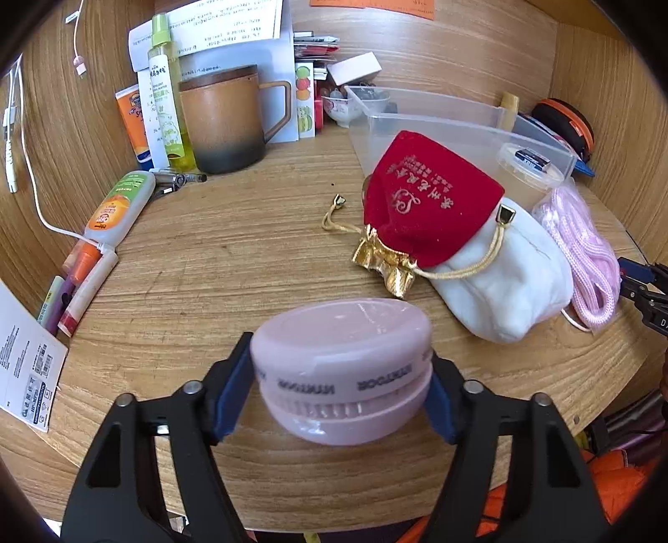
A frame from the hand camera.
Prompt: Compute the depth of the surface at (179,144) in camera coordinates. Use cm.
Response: 26.6 centimetres

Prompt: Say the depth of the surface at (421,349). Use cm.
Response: 7.5 centimetres

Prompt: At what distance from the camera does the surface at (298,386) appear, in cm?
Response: 6.8 centimetres

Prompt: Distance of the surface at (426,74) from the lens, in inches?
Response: 12.3 inches

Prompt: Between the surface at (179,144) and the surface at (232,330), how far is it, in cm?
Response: 27.4 centimetres

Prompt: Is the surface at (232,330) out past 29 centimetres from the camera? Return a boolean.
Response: false

